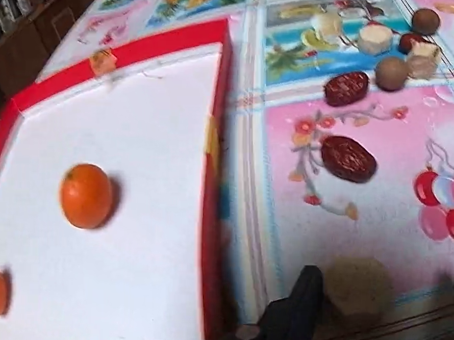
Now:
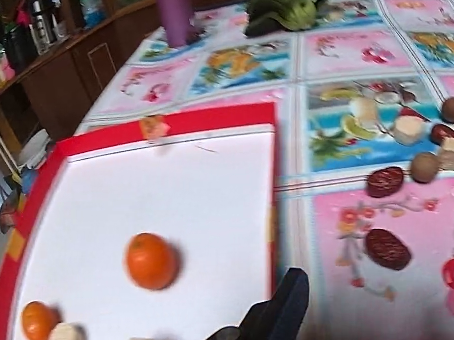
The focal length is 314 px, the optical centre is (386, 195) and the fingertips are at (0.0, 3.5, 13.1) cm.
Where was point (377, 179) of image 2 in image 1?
[337, 84]
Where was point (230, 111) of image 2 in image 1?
[180, 34]
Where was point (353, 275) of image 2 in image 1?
[308, 191]
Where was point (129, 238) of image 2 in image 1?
[65, 173]
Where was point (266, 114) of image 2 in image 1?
[217, 32]
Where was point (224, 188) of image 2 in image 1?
[169, 112]
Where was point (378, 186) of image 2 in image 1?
[339, 92]
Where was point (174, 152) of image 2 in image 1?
[123, 85]
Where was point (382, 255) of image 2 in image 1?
[341, 164]
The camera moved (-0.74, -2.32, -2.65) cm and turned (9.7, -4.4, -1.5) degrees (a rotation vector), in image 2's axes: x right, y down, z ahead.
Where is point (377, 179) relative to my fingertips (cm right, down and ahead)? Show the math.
Same point in image 1: (337, 84)
Lens distortion: too large to triangulate
Depth ≈ 20.4 cm
Right of the camera = (x - centre x) × depth / focal length = (377 - 386) × 20.4 / 314 = -0.6 cm
Down from the camera = (y - centre y) × depth / focal length = (179 - 195) × 20.4 / 314 = -1.0 cm
From the fingertips = (right, down, depth) - fingertips = (-0.6, -1.0, 20.4) - (0.0, 3.5, 13.1) = (-0.6, -4.5, 7.3) cm
Between the fingers? no
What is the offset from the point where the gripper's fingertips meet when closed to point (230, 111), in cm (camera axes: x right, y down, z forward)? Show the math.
Same point in image 1: (180, 34)
Lens distortion: too large to triangulate
Depth ≈ 22.7 cm
Right of the camera ≈ -12.7 cm
Down from the camera ≈ -6.8 cm
From the fingertips = (right, down, depth) - fingertips = (-12.7, -6.8, 22.7) - (0.0, 3.5, 13.1) = (-12.7, -10.3, 9.6) cm
Between the fingers? no
